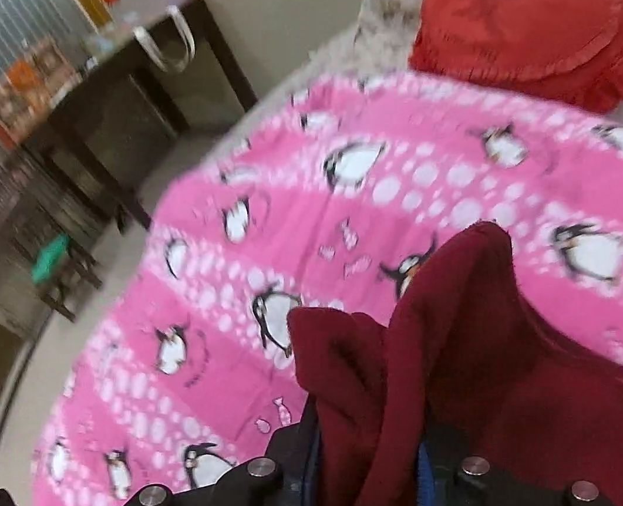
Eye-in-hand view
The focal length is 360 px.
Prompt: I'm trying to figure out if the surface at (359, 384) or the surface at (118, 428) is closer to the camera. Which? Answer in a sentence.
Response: The surface at (359, 384) is nearer.

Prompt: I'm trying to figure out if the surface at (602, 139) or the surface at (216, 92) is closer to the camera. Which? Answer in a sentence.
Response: The surface at (602, 139) is nearer.

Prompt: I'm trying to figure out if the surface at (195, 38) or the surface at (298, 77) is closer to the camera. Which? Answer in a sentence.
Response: The surface at (298, 77) is nearer.

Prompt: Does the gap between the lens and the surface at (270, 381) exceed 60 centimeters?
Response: nope

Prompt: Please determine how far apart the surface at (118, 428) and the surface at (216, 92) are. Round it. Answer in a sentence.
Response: The distance is about 182 centimeters.

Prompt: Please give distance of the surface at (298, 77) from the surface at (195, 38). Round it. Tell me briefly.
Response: About 96 centimeters, straight-line.

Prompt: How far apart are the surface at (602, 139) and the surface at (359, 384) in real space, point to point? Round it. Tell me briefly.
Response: Estimated: 29 centimeters.

